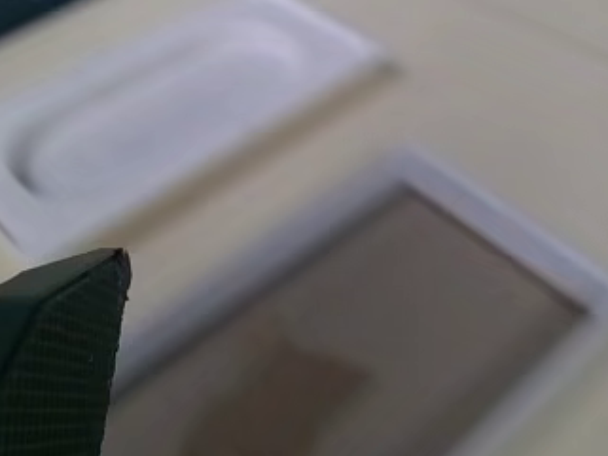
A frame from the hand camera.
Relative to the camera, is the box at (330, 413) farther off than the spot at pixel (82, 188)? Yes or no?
no
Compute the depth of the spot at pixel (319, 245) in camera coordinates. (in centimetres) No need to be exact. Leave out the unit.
25
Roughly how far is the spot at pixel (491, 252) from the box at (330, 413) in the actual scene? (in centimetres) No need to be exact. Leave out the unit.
7
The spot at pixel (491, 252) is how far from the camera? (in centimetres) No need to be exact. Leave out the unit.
24
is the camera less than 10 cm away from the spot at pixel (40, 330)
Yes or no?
yes
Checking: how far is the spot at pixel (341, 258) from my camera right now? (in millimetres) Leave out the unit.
242
